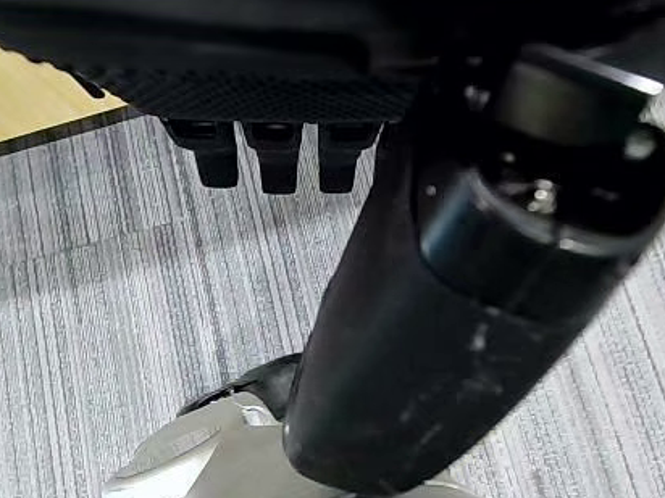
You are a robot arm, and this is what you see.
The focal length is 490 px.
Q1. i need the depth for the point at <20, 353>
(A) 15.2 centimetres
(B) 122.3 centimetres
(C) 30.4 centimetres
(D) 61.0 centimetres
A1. (D)

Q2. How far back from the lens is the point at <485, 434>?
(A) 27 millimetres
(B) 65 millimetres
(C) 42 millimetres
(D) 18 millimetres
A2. (B)

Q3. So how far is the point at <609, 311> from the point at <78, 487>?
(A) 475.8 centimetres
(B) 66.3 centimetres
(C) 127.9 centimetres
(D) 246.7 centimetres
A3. (B)

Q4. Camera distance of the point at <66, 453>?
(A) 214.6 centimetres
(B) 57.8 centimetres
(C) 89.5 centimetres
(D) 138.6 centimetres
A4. (B)

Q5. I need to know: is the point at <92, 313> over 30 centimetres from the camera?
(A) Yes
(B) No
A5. (A)

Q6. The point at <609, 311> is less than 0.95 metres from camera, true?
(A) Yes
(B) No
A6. (A)

